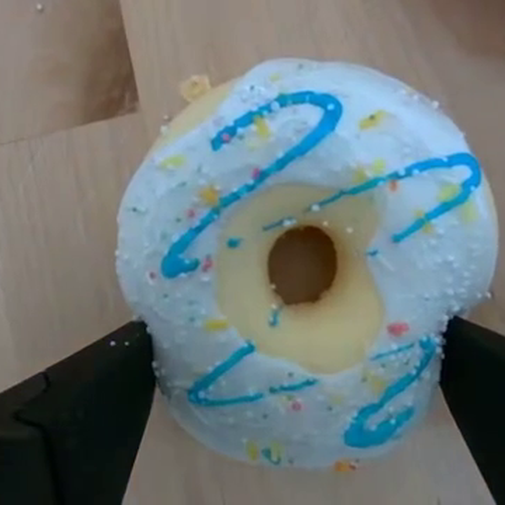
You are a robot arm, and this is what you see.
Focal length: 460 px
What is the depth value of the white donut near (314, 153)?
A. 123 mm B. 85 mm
B
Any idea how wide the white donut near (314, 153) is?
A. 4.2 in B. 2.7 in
B
